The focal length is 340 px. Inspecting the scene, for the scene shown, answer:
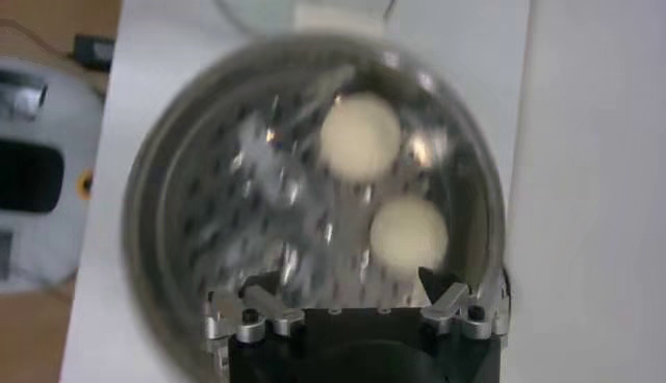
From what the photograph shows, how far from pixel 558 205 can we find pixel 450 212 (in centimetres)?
33.2

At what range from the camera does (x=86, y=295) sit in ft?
1.34

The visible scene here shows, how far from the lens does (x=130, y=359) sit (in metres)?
0.42

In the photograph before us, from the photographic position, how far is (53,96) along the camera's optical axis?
83.1cm

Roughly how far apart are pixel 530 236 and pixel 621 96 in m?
0.30

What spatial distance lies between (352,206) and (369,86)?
114 millimetres

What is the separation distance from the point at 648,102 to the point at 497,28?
1.007 feet

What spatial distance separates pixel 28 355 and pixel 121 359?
3.161ft

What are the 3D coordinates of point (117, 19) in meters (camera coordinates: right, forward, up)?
(-0.677, 1.049, 0.552)

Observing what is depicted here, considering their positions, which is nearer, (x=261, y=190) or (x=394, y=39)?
(x=261, y=190)

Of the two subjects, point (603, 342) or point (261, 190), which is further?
point (603, 342)

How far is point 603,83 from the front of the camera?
57.0cm

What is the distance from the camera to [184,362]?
0.24 meters

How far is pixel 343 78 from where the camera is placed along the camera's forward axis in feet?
1.06

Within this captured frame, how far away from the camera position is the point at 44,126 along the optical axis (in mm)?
816

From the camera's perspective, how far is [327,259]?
12.82 inches

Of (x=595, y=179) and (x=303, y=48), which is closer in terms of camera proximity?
(x=303, y=48)

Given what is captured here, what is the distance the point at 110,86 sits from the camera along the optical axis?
0.42 meters

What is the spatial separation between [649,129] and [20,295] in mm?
1629

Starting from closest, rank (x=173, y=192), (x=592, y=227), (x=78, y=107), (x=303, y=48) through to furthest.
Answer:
(x=303, y=48), (x=173, y=192), (x=592, y=227), (x=78, y=107)

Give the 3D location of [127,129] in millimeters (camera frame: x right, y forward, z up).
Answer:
(-260, 425, 85)

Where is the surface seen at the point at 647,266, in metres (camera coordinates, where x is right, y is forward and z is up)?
(0.535, 0.582, -0.118)

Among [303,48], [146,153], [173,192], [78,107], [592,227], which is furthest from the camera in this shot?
[78,107]
